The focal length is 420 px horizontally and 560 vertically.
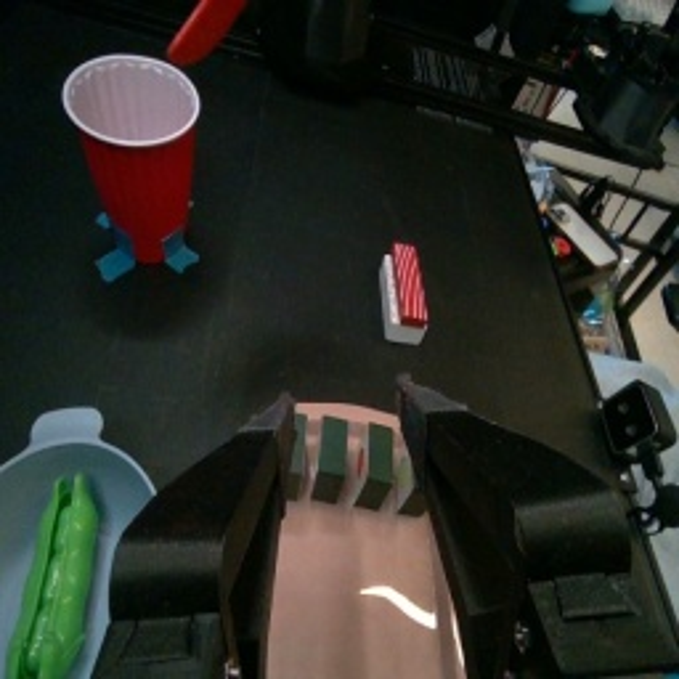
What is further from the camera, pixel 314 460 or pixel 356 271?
pixel 356 271

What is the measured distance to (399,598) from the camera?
0.305 metres

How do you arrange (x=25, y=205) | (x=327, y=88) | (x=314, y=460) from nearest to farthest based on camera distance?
(x=314, y=460) → (x=25, y=205) → (x=327, y=88)

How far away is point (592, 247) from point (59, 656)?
3.498 feet

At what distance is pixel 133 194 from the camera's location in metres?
0.339

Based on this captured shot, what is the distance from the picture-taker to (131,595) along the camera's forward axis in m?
0.067

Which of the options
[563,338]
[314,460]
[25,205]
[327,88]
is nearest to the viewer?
[314,460]

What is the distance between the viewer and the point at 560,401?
0.442 meters

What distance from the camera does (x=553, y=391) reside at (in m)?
0.447

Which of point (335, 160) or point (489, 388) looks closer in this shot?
point (489, 388)

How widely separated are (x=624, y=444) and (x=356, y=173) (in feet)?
1.243

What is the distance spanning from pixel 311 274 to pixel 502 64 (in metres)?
0.643

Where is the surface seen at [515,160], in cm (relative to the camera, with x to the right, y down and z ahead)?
(28.1, -21.9, 66.2)

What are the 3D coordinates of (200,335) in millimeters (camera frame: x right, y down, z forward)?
(-127, -5, 375)

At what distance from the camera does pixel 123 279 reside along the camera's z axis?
383 mm

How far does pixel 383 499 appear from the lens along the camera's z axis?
32.1 centimetres

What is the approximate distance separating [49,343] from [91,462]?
0.127 meters

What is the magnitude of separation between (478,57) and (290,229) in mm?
576

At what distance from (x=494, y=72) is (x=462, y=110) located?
0.728ft

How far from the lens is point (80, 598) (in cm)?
23.8

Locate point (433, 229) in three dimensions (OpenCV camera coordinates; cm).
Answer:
(11.8, -10.8, 52.9)

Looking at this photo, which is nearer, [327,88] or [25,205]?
[25,205]

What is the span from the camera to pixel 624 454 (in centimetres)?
40.4
